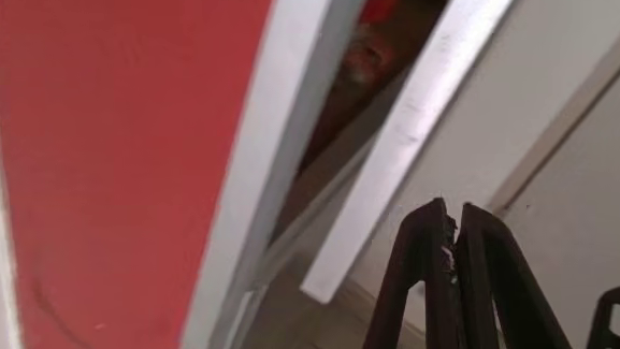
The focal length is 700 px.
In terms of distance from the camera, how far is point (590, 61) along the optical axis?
0.967 meters

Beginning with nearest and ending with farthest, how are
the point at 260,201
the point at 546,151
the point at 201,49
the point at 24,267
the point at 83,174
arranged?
1. the point at 201,49
2. the point at 260,201
3. the point at 83,174
4. the point at 24,267
5. the point at 546,151

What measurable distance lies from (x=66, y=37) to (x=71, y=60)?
0.041ft

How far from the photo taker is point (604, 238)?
1162mm

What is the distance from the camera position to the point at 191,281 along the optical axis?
42.4cm

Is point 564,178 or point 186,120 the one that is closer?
point 186,120

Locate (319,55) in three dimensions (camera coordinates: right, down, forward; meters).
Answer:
(0.005, -0.048, 0.296)

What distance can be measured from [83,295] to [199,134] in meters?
0.218

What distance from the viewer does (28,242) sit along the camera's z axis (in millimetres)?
496

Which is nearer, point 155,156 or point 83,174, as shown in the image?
point 155,156

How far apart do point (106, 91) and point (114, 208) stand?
0.085 m

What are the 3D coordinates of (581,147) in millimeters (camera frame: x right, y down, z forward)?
(427, -43, 1072)

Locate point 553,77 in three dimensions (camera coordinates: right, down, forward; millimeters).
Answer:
(350, -139, 994)

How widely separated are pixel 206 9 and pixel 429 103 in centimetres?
10.2

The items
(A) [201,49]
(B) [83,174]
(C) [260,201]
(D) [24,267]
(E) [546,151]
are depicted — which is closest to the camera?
(A) [201,49]

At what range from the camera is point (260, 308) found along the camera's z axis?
60.6cm

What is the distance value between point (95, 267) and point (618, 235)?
3.113ft

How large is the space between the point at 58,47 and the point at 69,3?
0.098 feet

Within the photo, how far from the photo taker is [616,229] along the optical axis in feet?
3.741

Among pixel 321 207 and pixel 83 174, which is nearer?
pixel 83 174

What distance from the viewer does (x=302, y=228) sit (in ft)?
1.799

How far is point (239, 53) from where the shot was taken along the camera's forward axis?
302 millimetres

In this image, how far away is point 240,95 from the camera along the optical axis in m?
0.315
